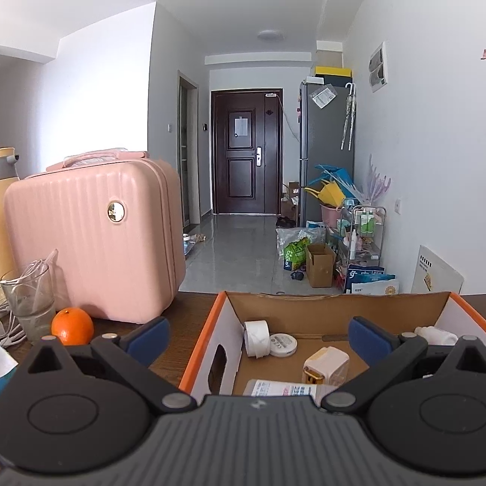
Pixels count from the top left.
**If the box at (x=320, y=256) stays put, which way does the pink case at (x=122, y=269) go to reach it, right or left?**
right

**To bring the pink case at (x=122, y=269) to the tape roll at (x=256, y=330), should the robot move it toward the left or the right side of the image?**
right

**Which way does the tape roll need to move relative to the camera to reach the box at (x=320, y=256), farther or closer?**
farther

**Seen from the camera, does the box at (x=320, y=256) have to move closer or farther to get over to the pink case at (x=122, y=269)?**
closer

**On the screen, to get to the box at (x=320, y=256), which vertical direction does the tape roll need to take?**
up

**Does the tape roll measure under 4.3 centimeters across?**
yes

